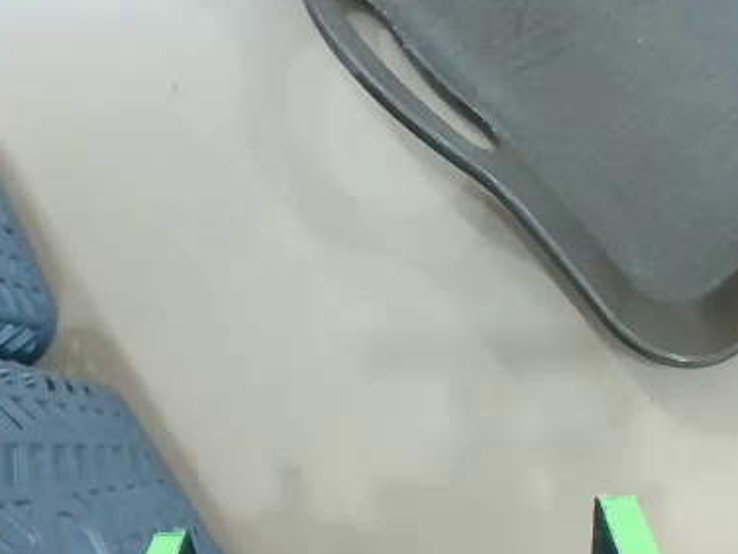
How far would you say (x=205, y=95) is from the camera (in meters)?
0.278

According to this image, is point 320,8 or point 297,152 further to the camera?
point 297,152

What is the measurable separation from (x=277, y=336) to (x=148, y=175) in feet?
0.284

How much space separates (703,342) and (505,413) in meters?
0.071

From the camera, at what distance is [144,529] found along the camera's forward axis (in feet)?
0.667

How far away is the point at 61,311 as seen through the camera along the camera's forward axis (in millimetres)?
274

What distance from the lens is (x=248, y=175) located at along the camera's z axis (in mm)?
269

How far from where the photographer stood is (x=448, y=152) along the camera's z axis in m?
0.222

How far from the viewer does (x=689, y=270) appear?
23.0 cm

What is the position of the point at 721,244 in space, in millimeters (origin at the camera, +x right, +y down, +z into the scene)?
(124, -13, 230)

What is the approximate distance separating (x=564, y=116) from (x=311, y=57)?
10.0 centimetres

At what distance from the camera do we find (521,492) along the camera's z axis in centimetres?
23.2

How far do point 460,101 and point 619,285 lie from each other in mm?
87

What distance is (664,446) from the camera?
22.6 cm

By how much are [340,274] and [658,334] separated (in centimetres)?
11.2

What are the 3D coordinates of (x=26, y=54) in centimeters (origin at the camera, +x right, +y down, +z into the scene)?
(-16.1, -10.9, 30.1)

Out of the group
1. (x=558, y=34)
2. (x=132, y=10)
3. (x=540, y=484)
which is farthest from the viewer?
(x=132, y=10)

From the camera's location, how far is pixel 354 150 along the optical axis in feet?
0.862

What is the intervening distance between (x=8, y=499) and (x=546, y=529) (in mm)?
171

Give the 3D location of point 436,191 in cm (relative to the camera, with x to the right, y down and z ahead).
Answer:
(2.4, -3.1, 25.4)

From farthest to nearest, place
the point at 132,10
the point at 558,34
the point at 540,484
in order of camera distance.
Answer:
the point at 132,10 → the point at 558,34 → the point at 540,484

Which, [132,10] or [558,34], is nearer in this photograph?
[558,34]

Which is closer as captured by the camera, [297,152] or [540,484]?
[540,484]
